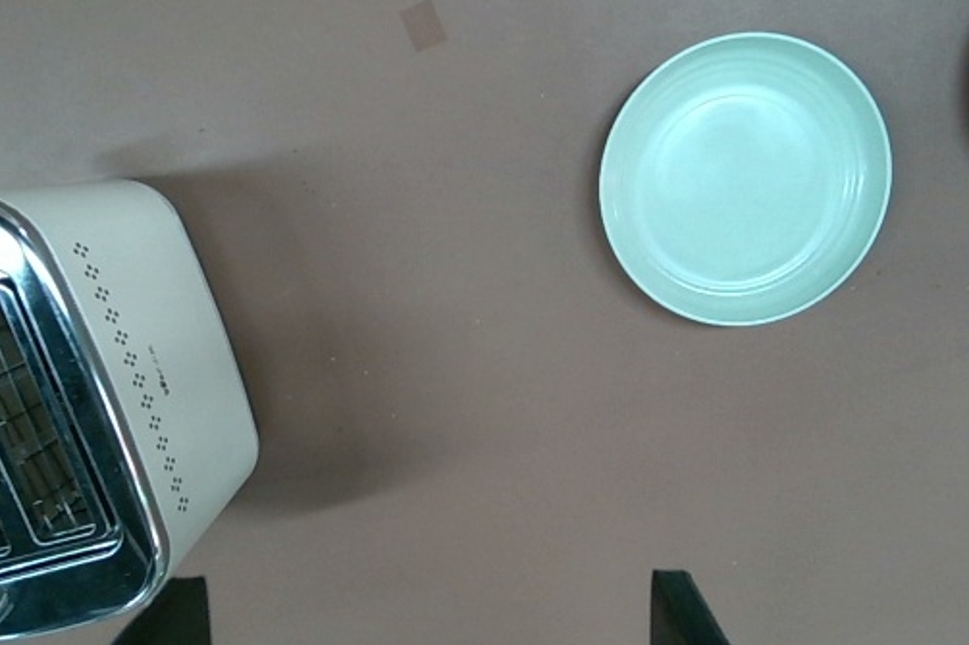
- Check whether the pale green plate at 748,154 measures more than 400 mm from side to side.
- No
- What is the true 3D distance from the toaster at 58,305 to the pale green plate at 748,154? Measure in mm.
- ~440 mm
